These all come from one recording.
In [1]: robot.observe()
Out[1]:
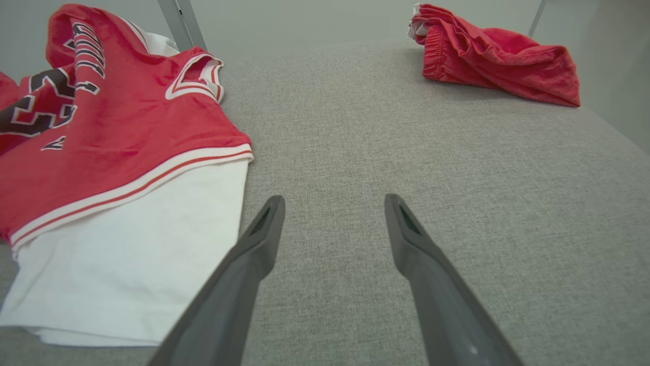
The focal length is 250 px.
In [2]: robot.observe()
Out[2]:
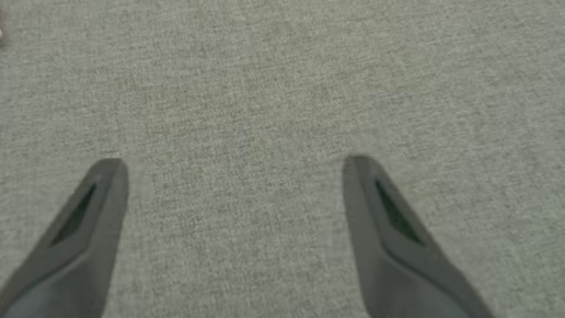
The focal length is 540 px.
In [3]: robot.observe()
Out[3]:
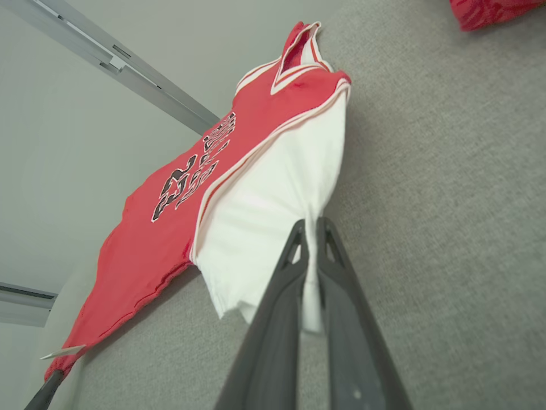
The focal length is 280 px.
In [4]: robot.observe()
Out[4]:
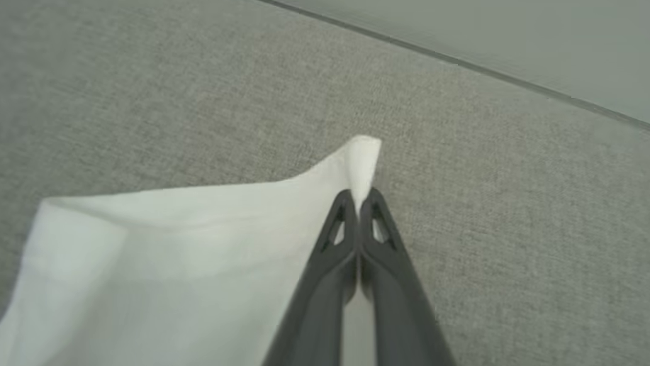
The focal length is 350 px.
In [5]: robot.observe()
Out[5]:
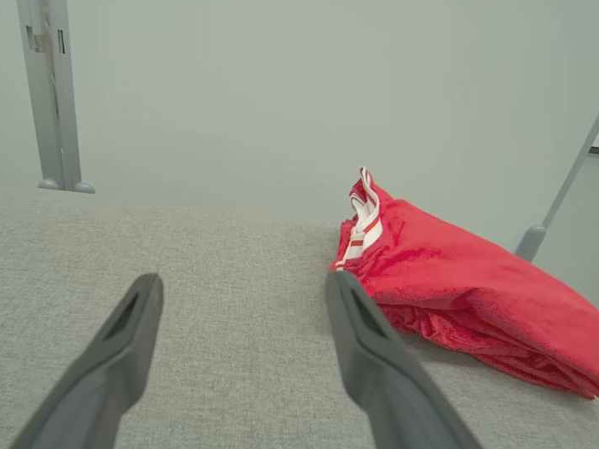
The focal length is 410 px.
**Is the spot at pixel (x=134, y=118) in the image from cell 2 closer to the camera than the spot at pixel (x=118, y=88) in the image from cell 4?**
No

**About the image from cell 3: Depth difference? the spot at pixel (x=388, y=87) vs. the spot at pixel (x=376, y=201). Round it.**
3 centimetres

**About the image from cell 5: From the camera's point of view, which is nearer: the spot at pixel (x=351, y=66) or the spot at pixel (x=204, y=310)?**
The spot at pixel (x=204, y=310)

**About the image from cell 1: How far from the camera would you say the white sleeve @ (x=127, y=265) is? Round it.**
15 centimetres

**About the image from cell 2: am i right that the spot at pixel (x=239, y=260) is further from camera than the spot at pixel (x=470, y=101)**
No

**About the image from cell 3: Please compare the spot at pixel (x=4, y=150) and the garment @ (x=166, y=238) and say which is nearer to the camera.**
The garment @ (x=166, y=238)

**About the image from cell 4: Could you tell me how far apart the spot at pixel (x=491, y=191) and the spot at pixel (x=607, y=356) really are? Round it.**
8 centimetres

